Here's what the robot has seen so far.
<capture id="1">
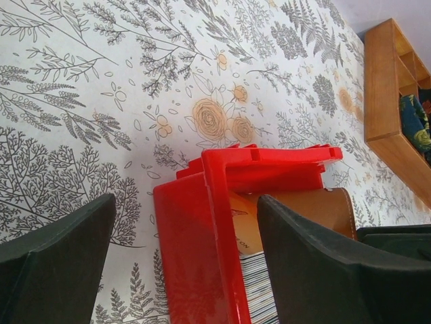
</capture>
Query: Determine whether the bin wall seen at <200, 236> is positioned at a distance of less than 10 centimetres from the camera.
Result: No
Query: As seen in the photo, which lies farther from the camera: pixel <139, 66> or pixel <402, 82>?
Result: Pixel <402, 82>
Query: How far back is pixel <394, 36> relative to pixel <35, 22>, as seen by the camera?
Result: 35.5 centimetres
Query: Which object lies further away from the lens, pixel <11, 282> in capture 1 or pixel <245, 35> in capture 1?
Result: Pixel <245, 35> in capture 1
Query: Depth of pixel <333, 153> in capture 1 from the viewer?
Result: 23.6 centimetres
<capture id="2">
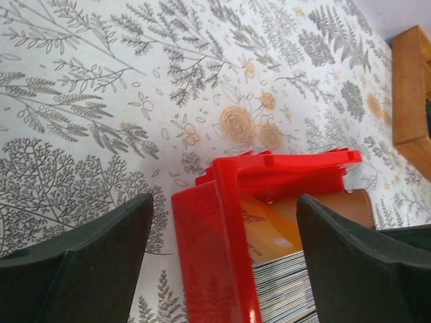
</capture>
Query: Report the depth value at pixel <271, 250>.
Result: 15.3 centimetres
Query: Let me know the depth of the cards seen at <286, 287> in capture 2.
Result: 15.1 centimetres
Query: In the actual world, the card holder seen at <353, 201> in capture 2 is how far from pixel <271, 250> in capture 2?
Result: 12.0 centimetres
